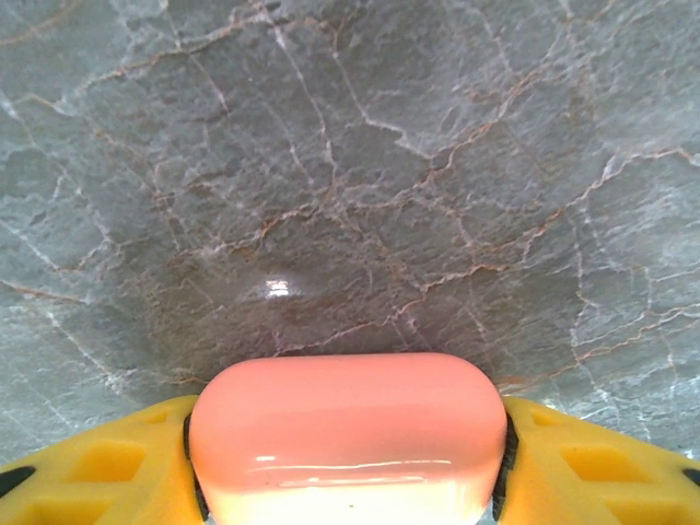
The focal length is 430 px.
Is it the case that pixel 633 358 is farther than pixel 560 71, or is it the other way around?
pixel 633 358

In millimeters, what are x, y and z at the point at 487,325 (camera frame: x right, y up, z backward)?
(27, -13, -86)

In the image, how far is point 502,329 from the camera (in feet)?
0.283

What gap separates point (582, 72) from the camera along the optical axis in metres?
0.064

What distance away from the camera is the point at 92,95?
63 millimetres

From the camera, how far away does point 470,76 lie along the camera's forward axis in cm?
6.4

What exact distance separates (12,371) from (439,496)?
0.088 meters

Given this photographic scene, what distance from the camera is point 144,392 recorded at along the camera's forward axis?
91mm

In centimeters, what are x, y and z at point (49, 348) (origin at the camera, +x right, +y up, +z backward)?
(-6.1, -1.8, -8.5)

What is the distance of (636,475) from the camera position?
0.203ft

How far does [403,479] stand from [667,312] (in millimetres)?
63

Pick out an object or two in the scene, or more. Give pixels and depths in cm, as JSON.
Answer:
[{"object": "coral-pink charging case", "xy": [345, 428], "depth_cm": 7.1}]

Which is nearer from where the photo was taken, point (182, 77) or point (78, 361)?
point (182, 77)

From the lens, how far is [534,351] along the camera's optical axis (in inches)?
3.51

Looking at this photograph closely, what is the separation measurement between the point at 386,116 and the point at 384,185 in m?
0.011

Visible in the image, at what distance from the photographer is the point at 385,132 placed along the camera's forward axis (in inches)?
2.65

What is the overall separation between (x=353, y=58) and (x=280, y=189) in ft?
0.076
